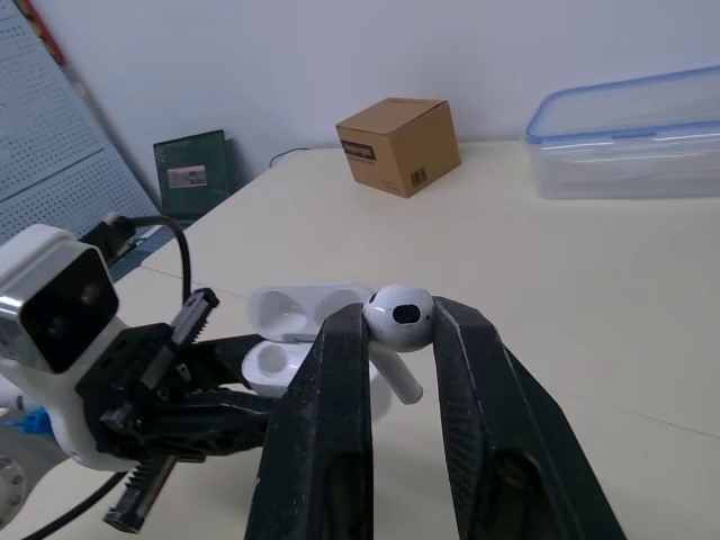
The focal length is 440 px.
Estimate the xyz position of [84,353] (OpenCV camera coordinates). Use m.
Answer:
(-0.121, 0.036, 0.188)

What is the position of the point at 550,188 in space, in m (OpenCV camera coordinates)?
(0.199, -0.088, 0.467)

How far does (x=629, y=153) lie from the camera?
398 mm

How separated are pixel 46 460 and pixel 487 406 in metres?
0.240

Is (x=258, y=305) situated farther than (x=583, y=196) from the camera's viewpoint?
No

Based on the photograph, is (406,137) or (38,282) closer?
(38,282)

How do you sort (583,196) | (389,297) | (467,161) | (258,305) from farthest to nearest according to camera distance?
1. (467,161)
2. (583,196)
3. (258,305)
4. (389,297)

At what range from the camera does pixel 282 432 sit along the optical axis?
62 millimetres

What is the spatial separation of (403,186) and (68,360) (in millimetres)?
472

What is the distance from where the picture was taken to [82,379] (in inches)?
7.35

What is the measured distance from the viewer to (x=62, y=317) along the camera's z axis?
168 millimetres

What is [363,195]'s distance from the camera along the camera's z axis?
64.9cm

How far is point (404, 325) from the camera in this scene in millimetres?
96

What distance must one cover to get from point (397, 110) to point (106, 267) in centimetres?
50.4

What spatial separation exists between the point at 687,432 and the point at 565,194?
0.908 feet

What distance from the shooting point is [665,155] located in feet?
1.256

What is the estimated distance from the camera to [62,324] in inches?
6.63

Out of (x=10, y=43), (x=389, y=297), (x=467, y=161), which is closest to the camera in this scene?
(x=389, y=297)

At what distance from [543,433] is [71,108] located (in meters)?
1.432

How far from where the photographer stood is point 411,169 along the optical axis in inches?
22.93

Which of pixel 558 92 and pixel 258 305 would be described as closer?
pixel 258 305

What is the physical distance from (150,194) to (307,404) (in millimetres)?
1518

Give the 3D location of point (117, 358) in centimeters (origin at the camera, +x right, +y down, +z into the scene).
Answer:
(-10.9, 3.9, 19.2)
